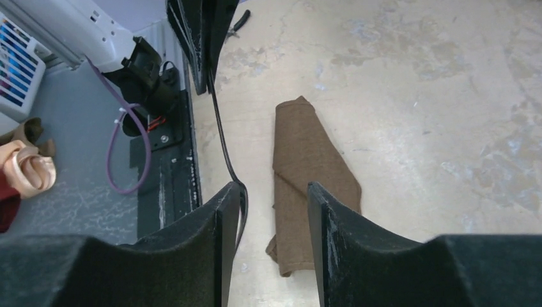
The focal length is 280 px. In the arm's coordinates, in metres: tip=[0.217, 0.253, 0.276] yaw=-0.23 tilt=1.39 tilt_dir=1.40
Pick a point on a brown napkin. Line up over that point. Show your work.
Brown napkin: pixel (307, 159)
Spot straight below the gripper: (327, 257)
Gap right in the image ~ -0.014 m
Gap up in the image ~ 0.131 m
Image right, in the arm's axes = (cos(yaw), sin(yaw)) = (cos(-0.23), sin(-0.23)) = (0.974, -0.228)
Image up, in the arm's axes = (-sin(yaw), cos(yaw)) = (0.228, 0.974)
Move = gap right * image right + gap up * image up = -0.014 * (0.974, -0.228) + 0.131 * (0.228, 0.974) = (0.016, 0.131) m
Goal = tip + move = (0.217, 0.253) + (0.016, 0.131) = (0.233, 0.384) m
Length of the move = sqrt(0.016**2 + 0.131**2) = 0.132 m
Lined up before moving (within 0.02 m)? 0.132 >= 0.02, so no
